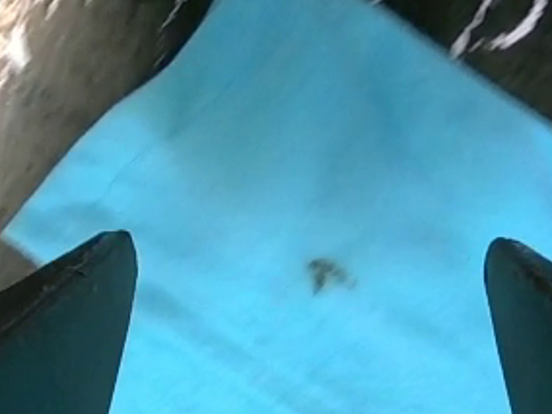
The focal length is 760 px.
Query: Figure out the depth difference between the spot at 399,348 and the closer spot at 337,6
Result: 3.6cm
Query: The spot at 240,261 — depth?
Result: 19.6cm
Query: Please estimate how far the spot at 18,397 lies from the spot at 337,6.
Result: 11.3cm
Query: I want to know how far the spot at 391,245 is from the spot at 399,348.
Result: 3.1cm
